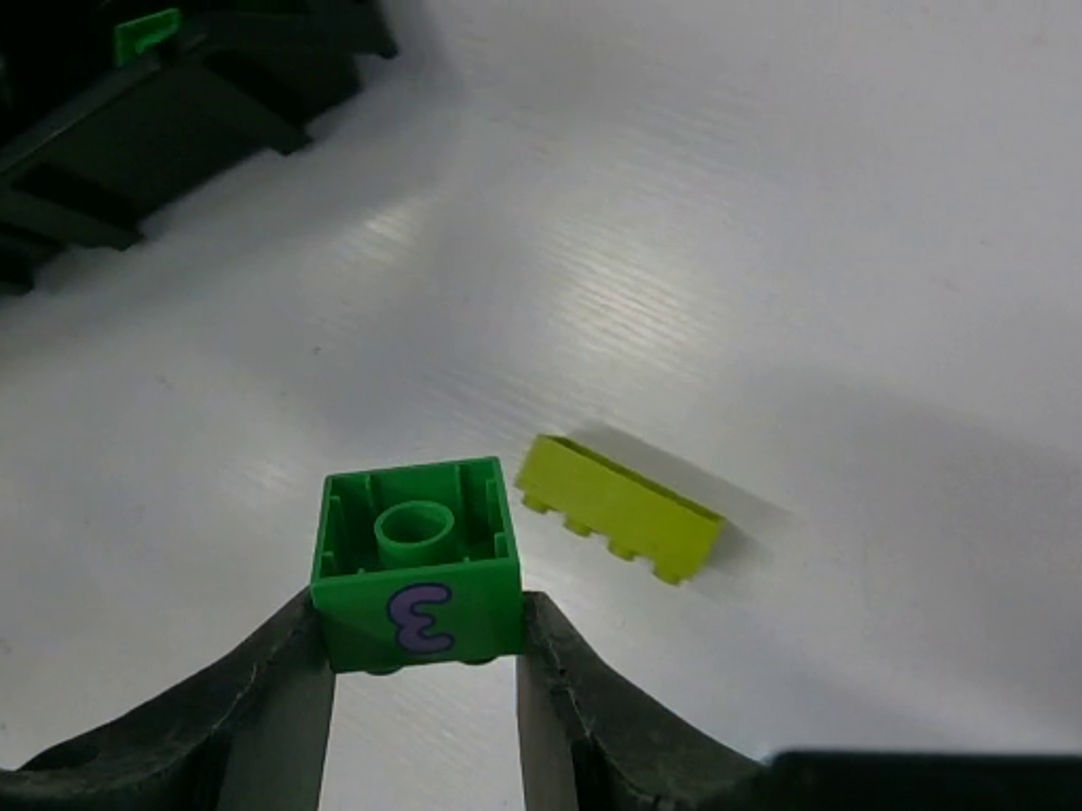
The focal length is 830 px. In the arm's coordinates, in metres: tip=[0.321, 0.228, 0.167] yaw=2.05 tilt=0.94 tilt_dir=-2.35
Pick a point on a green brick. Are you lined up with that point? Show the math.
Green brick: at (413, 552)
Spot straight below the gripper: (426, 605)
Offset right in the image ≈ 0.005 m
Offset up in the image ≈ 0.011 m
Image right, in the arm's axes = (cos(yaw), sin(yaw)) = (cos(2.05), sin(2.05)) = (-0.461, 0.887)
Image up, in the arm's axes = (-sin(yaw), cos(yaw)) = (-0.887, -0.461)
Move = offset right × image right + offset up × image up = 0.005 × (-0.461, 0.887) + 0.011 × (-0.887, -0.461) = (-0.012, -0.001) m
Goal = tip + move = (0.321, 0.228) + (-0.012, -0.001) = (0.309, 0.227) m
Distance to move = √((-0.012)² + (-0.001)²) = 0.012 m
Lined up (within 0.02 m)? 0.012 < 0.02, so yes
